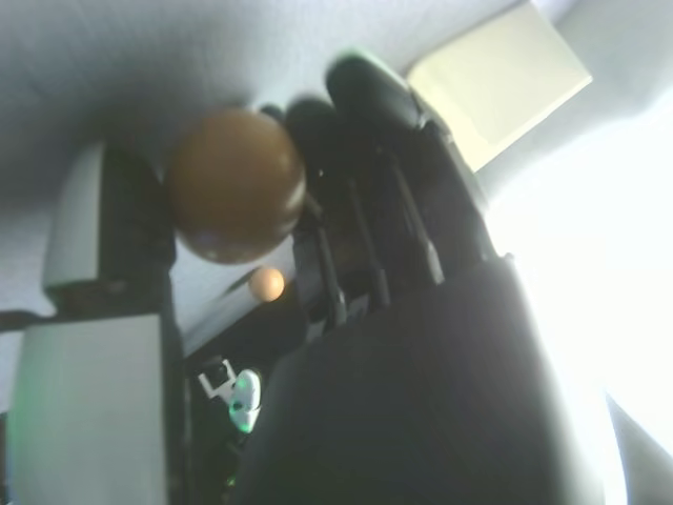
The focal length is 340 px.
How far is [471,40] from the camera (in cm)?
22.4

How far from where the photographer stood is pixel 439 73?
0.706 feet
